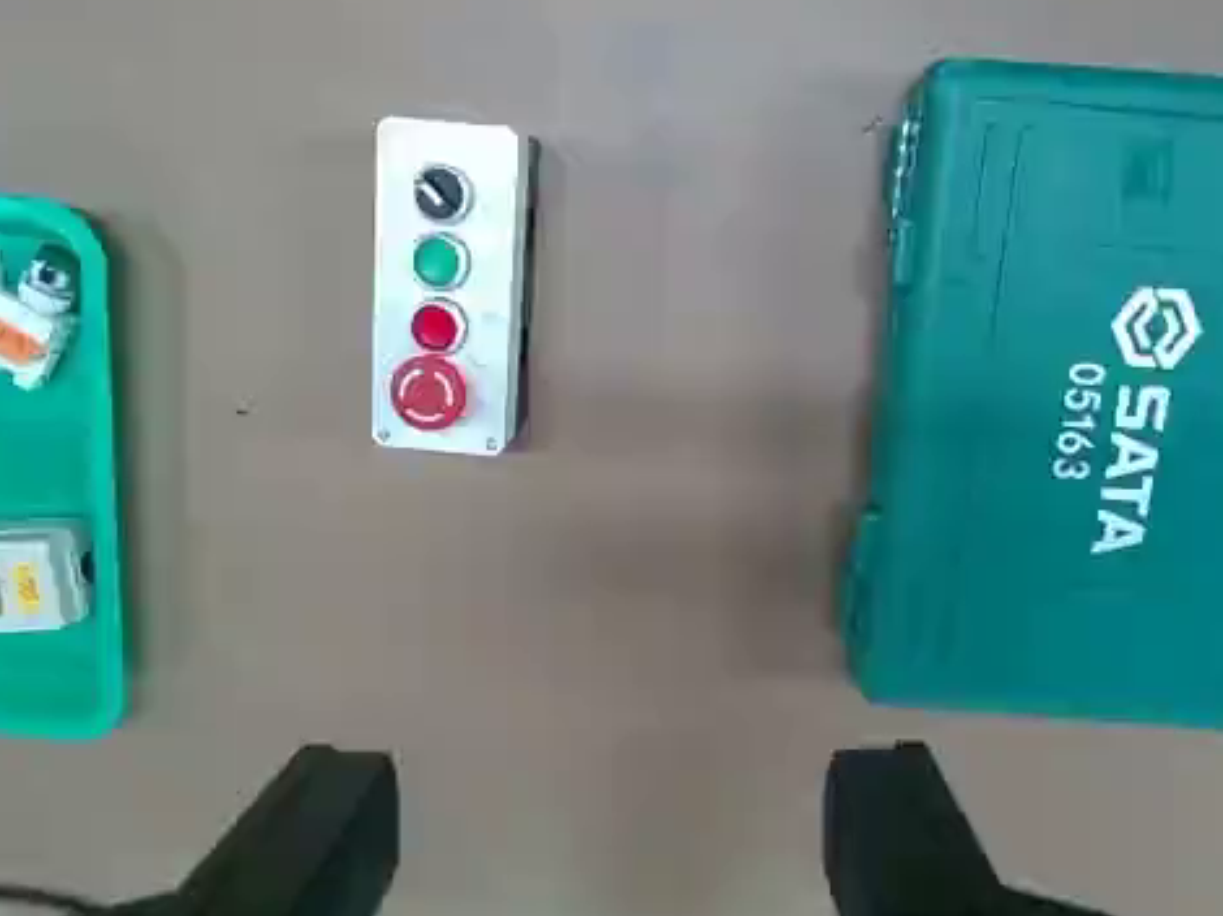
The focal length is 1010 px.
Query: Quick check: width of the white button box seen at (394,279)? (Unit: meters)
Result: 0.080 m.
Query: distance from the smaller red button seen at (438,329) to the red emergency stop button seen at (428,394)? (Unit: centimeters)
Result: 3.4 cm.
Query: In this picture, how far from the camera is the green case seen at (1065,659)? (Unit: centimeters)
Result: 55.1 cm.
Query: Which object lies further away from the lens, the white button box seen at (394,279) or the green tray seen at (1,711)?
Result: The green tray.
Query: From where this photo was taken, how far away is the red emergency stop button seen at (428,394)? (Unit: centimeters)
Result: 51.9 cm.
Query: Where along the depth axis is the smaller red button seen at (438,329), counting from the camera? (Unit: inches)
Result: 20.2 in.
